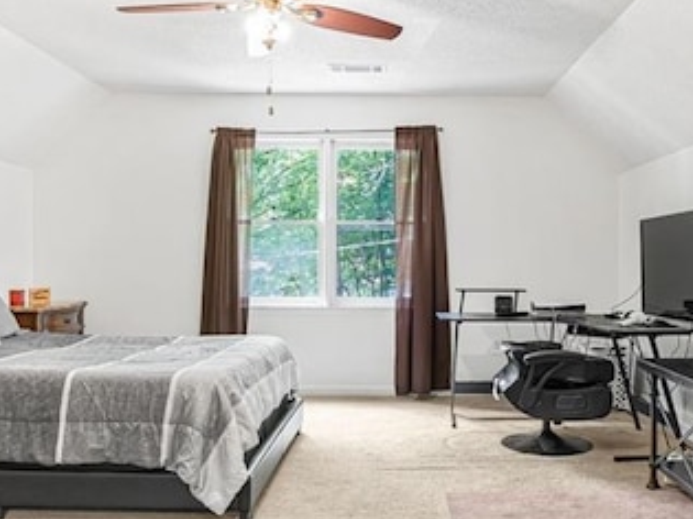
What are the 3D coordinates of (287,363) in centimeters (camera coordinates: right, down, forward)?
(-35, 65, 443)

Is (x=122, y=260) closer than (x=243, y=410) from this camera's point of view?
No

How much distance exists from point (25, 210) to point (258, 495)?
155 inches

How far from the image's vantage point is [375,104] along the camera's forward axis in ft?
20.2

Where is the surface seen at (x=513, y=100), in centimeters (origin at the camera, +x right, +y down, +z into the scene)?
(145, -137, 605)

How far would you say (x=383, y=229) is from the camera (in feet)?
20.5

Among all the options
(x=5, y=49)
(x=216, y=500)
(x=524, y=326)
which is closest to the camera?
(x=216, y=500)

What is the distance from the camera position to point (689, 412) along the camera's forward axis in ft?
15.2

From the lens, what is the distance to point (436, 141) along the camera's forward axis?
601cm

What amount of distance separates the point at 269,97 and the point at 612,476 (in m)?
4.10

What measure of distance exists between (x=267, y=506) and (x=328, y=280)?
302 cm

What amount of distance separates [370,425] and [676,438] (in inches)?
79.2

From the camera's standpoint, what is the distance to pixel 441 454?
4259 mm

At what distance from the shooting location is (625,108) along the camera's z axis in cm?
493

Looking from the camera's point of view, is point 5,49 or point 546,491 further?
point 5,49

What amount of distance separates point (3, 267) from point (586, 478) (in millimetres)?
4690

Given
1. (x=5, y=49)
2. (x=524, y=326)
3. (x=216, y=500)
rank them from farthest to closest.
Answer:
(x=524, y=326) → (x=5, y=49) → (x=216, y=500)

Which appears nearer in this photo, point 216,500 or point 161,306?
point 216,500

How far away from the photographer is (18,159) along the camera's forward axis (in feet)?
19.8

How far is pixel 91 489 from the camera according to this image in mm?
3303

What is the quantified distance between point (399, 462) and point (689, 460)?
1572 millimetres

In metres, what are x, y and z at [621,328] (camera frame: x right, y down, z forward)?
(1.70, 0.43, 4.27)

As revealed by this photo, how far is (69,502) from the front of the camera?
333 centimetres
